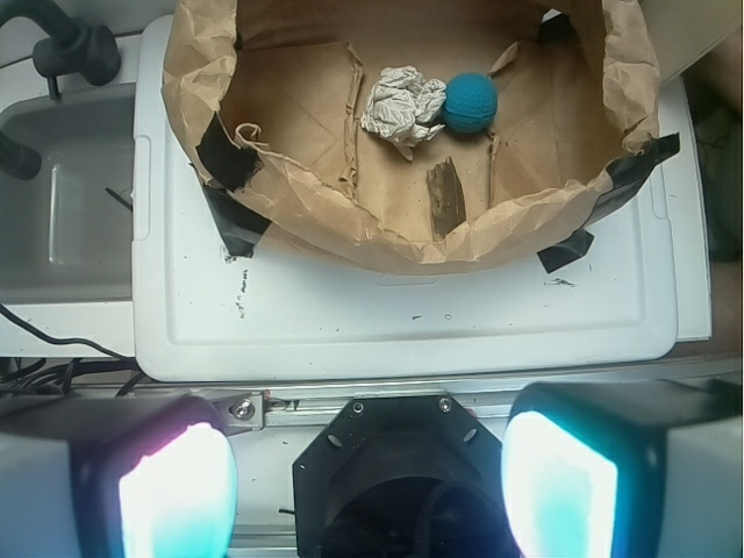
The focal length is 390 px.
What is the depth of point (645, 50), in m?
0.165
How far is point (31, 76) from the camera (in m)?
0.313
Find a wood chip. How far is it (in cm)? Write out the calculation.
Pixel: (445, 195)
Edges: (430, 200), (462, 196)
Size in pixels = √((462 − 430)² + (200 − 196)²) = 32 px
True size ≈ 2.3 cm
Depth = focal length × true size / size in pixels = 390 × 2.3 / 32 = 28.0 cm
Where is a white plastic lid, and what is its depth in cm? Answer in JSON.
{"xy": [406, 314], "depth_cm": 28.0}
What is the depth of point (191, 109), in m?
0.175
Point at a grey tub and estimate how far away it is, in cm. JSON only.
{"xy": [57, 198], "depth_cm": 34.5}
